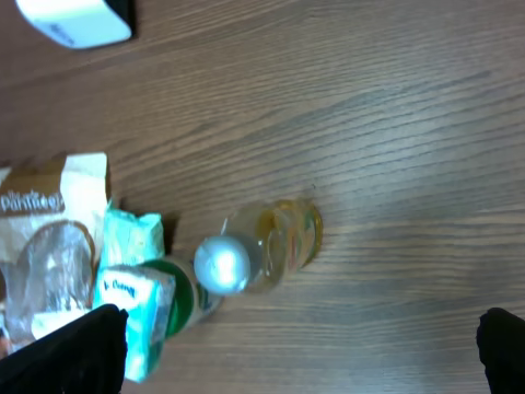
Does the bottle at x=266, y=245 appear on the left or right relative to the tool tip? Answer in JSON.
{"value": "left"}
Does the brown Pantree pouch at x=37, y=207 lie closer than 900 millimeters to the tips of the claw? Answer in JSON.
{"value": true}
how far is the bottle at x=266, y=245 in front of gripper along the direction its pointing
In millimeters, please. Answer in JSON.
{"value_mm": 103}
